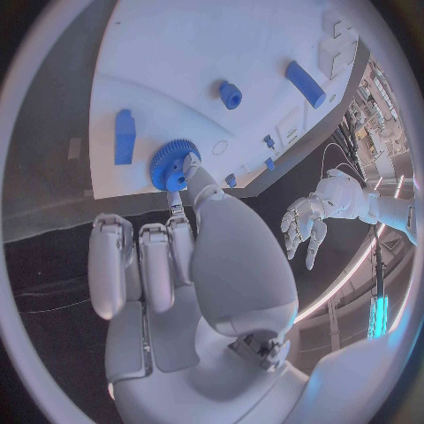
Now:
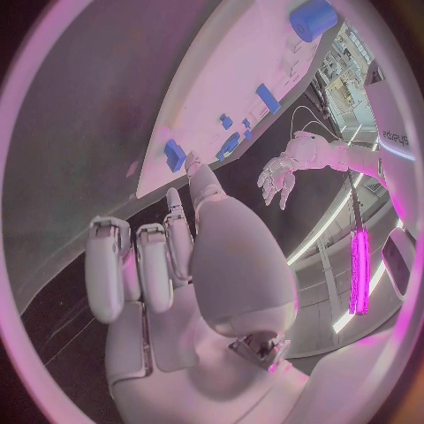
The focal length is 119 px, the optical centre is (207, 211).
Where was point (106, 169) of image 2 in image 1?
[42, 127]
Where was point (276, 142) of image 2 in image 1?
[299, 186]
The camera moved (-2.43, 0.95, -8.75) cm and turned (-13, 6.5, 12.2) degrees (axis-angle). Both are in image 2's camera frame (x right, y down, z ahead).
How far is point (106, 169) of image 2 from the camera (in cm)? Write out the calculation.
In image 1: (42, 127)
Lens distortion: too large to triangulate
Depth: about 8.7 cm
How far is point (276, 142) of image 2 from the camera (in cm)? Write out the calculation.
In image 1: (299, 186)
Lens distortion: too large to triangulate
Depth: about 71.1 cm
